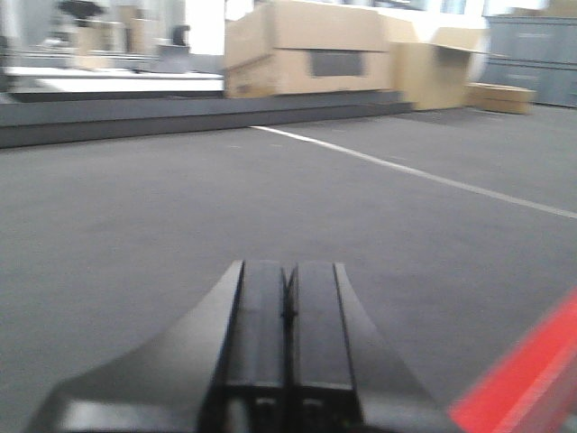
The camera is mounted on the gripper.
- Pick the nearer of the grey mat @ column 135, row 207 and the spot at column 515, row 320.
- The spot at column 515, row 320.
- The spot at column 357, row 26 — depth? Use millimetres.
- About 1409 millimetres.
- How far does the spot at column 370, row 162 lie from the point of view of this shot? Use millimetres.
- About 905 millimetres.
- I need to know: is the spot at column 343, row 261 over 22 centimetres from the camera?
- Yes.
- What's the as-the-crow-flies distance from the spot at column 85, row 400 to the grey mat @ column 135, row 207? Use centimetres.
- About 56.7 centimetres.
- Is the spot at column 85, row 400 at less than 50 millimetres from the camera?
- No.
